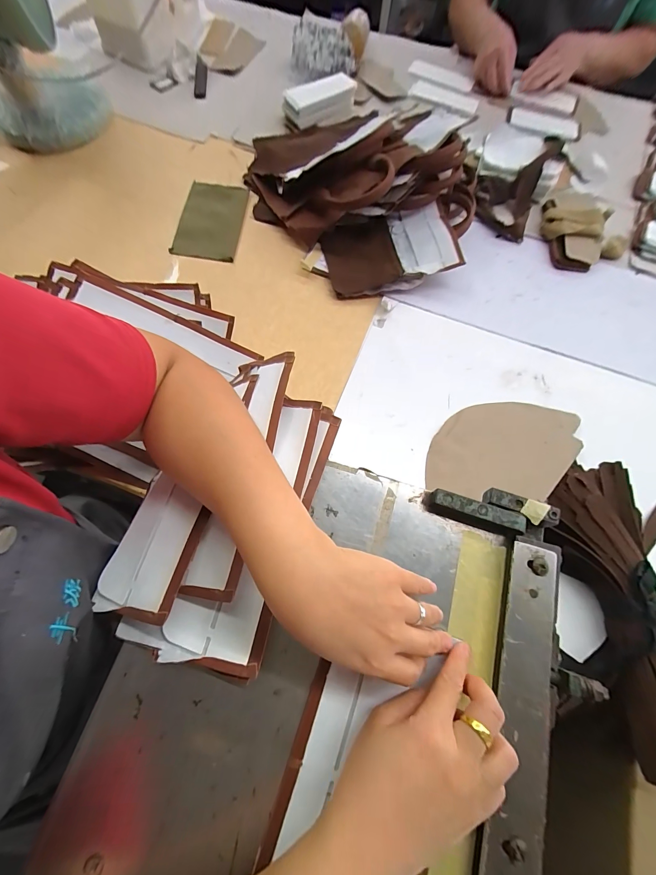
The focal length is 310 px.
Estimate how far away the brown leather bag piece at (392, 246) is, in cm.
53.9
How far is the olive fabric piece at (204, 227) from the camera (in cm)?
56.3
